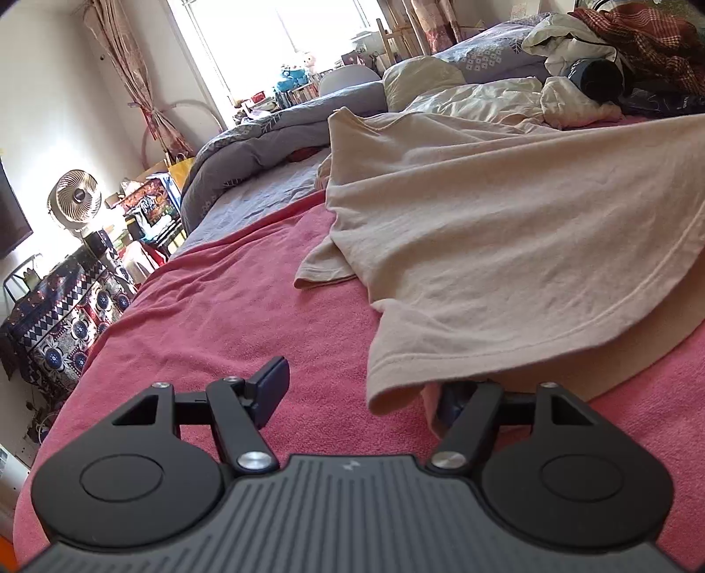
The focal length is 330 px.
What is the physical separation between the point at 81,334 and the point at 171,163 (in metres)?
1.465

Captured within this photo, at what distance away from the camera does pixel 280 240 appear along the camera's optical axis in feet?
1.398

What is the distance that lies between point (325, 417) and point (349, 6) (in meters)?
3.317

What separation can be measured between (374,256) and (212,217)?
0.650 m

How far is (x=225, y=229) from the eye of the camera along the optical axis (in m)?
0.611

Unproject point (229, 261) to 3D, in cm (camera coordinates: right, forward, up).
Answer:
(-17.2, 42.8, 3.5)

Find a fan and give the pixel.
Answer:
[77, 201]

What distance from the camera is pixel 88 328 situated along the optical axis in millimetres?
1019

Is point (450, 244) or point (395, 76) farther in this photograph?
point (395, 76)

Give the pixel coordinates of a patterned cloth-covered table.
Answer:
(57, 318)

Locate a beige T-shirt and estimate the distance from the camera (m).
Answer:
(476, 229), 0.218 m

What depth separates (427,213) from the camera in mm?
267

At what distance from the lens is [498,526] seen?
4.0cm

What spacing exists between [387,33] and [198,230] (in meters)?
2.193

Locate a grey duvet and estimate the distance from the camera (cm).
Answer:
(247, 150), 92.5 cm

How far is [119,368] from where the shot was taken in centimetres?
28.4

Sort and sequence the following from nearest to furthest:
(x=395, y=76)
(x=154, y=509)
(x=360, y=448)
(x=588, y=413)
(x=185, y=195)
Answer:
(x=154, y=509)
(x=588, y=413)
(x=360, y=448)
(x=395, y=76)
(x=185, y=195)

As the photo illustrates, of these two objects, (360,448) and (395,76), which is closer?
(360,448)

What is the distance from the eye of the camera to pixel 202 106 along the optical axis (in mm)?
2005

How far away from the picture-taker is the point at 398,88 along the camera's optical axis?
2.756 ft

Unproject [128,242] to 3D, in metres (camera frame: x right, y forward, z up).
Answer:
(-1.235, 1.475, 0.245)
